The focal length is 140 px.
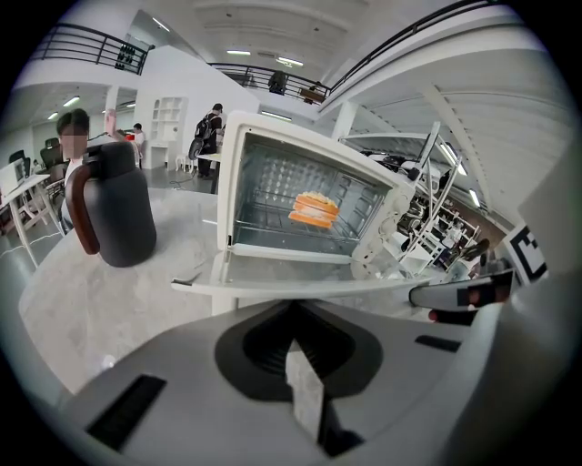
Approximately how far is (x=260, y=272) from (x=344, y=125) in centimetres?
302.9

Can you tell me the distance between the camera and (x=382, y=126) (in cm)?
259.3

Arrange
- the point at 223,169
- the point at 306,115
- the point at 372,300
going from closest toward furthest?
the point at 223,169, the point at 372,300, the point at 306,115

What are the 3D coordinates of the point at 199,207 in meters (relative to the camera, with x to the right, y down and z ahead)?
(-0.311, -0.082, 0.412)

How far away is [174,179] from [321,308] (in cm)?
339.5

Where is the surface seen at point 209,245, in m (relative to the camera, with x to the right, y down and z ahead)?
(-0.189, 0.033, 0.291)

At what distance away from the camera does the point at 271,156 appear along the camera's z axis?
397 mm

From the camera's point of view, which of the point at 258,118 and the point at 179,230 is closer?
the point at 258,118

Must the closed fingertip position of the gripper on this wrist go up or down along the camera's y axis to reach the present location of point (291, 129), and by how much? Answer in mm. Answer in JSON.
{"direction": "up", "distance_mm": 196}

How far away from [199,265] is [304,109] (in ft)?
16.720

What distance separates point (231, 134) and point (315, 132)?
0.119 metres

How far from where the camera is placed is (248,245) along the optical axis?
288 mm

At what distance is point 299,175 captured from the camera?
445mm

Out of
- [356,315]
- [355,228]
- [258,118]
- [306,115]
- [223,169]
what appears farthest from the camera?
[306,115]

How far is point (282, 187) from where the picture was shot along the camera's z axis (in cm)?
45.5

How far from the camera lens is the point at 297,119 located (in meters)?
3.861

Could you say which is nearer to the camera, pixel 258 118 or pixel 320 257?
pixel 258 118

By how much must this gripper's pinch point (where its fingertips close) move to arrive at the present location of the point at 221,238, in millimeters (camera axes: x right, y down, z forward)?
(-141, -40, 135)

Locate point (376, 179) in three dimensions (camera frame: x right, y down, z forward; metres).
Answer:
(0.178, -0.107, 0.250)

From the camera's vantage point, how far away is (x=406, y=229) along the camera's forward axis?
109.9 cm

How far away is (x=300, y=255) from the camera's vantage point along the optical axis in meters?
0.318

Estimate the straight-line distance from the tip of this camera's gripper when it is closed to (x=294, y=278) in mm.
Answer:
181

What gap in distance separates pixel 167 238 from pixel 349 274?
465 mm

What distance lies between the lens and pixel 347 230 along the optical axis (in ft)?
1.279

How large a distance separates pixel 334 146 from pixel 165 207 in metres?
0.505

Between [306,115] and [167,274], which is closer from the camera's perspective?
[167,274]

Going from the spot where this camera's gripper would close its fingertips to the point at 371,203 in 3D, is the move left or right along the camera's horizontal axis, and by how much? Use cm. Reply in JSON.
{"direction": "right", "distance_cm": 19.6}
